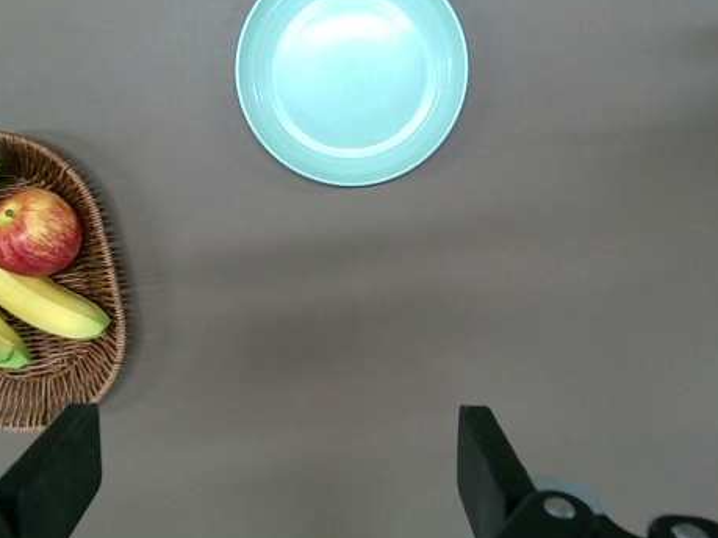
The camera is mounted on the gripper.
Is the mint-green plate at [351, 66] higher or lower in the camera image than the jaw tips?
higher

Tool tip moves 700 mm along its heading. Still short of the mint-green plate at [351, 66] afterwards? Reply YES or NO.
NO

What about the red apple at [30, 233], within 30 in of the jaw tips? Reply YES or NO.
YES

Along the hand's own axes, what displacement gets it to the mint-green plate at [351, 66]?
4 cm to the right, 14 cm up and 38 cm forward

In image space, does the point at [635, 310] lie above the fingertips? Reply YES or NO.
YES

